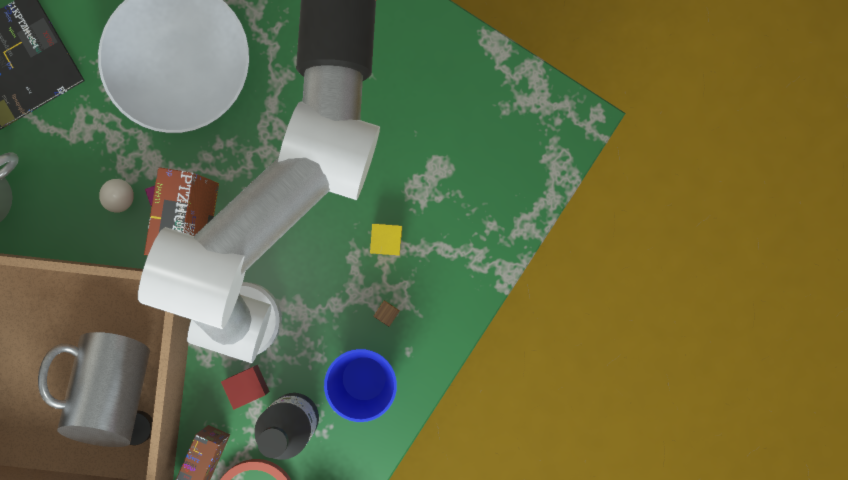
- The cube located at (386, 313) is how far from the camera?
A: 0.96 m
B: 1.58 m
- B: 1.58 m
- The ball located at (116, 195) closer than 1.1 m to the lens?
A: Yes
B: No
- B: No
- What depth does the camera see the point at (141, 415) at?
A: 2.61 m
B: 1.57 m
- B: 1.57 m
- Which is nearer to the camera, would you say: the block located at (245, 387) or the point at (299, 158)?
A: the block located at (245, 387)
B: the point at (299, 158)
- B: the point at (299, 158)
- I want to know how far the box located at (181, 203) is from the camera.
A: 9.25 m
B: 4.96 m
C: 1.42 m
D: 2.66 m
- C: 1.42 m
- Figure out the depth difference between the point at (145, 373) and the closer point at (363, 13)
A: 0.21 m
B: 0.42 m
C: 0.81 m
D: 0.11 m
- B: 0.42 m
- Guess how far the point at (272, 449) is from the lens.
A: 2.63 m
B: 0.37 m
C: 1.37 m
D: 0.71 m
- C: 1.37 m
